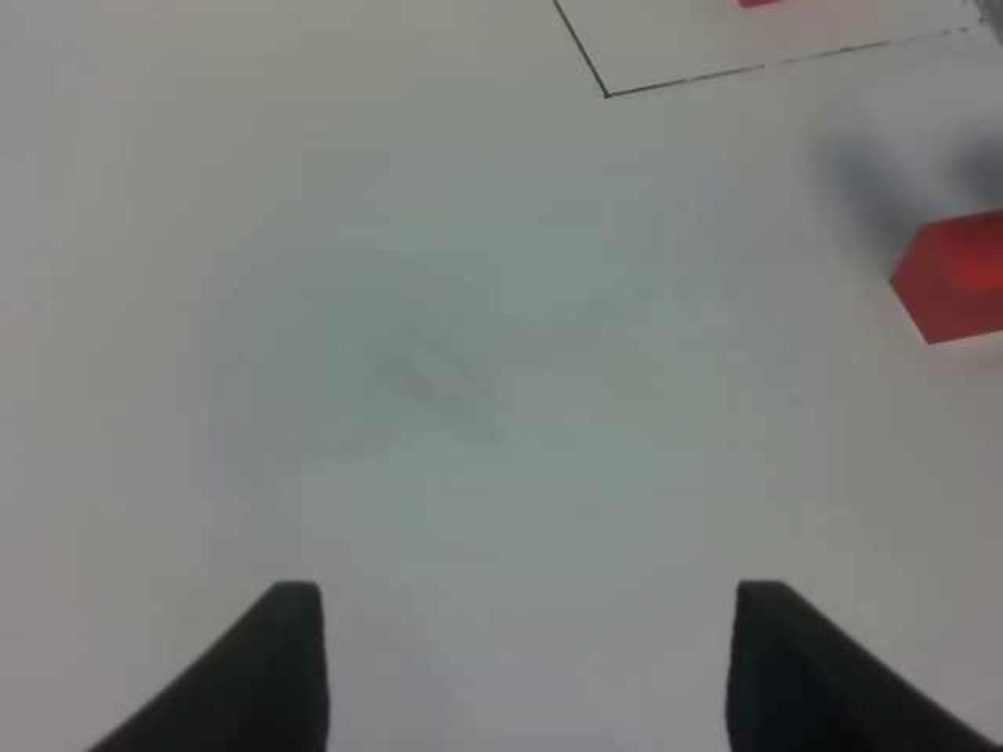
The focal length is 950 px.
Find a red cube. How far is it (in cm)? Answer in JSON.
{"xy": [956, 274], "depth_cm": 41.2}
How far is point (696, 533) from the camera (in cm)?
38.2
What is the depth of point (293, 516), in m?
0.380
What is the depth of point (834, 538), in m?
0.382
